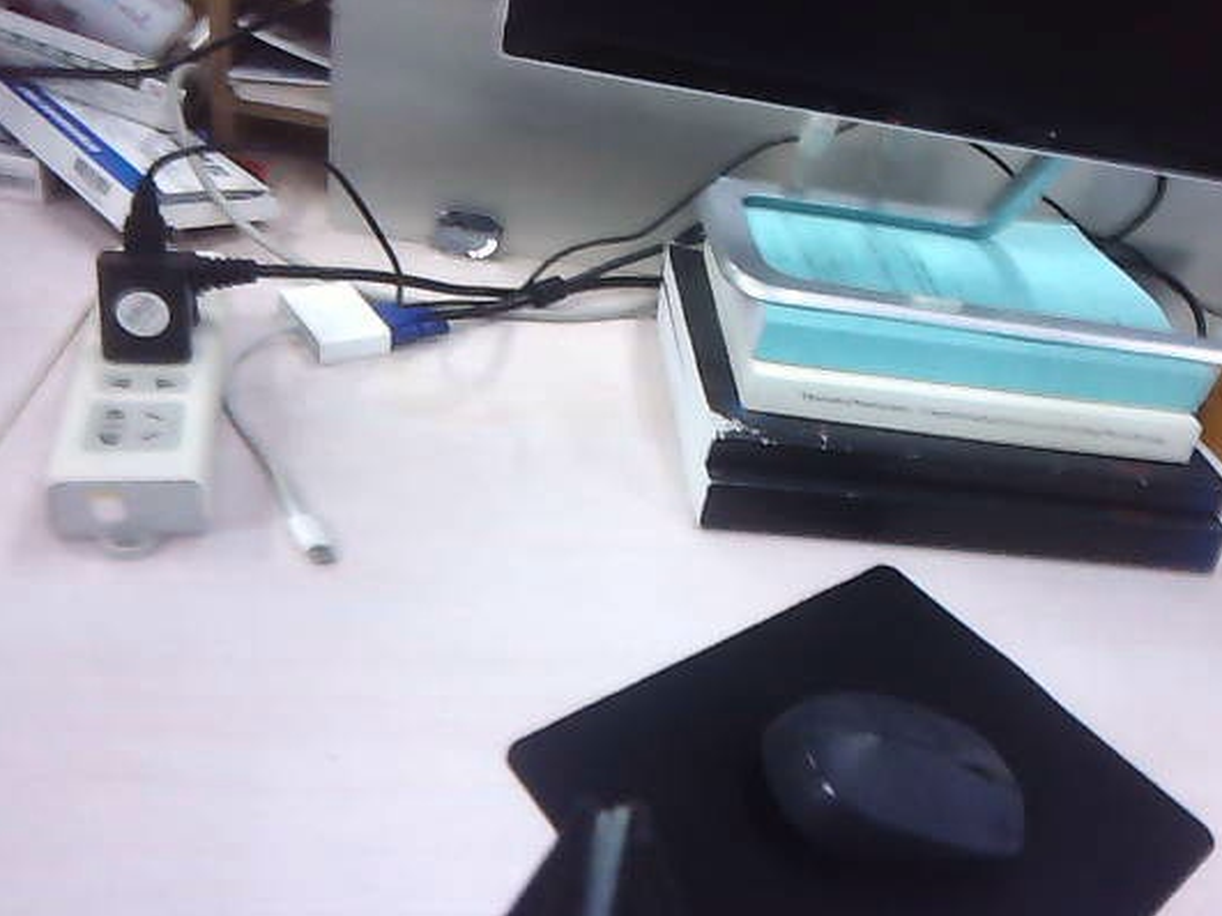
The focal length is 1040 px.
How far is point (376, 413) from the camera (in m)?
0.526
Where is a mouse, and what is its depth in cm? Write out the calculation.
Location: (891, 774)
Opposite edges: (892, 696), (892, 857)
Size in the image = 857 - 696 = 161 px
Real size ≈ 5.9 cm
Distance from the camera = focal length × real size / size in the image = 1040 × 5.9 / 161 = 38.1 cm
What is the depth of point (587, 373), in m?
0.600
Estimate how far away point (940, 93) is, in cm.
50.8
